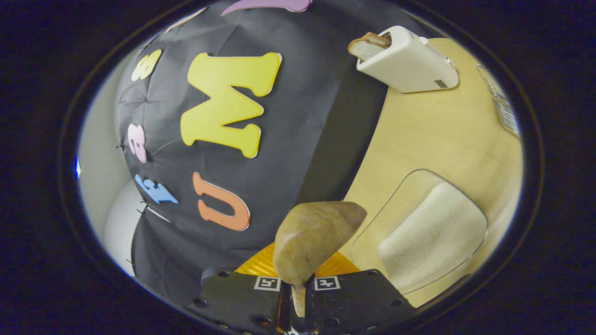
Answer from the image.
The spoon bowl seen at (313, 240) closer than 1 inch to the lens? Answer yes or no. No
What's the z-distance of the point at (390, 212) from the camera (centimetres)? Its depth is about 32.0 centimetres.
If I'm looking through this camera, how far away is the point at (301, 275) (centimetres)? 6.5 centimetres from the camera.
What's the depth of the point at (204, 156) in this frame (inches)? It's about 18.3 inches away.
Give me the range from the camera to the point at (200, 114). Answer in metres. It's roughly 0.367 metres from the lens.
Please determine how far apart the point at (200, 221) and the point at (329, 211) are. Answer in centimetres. 81.3 centimetres
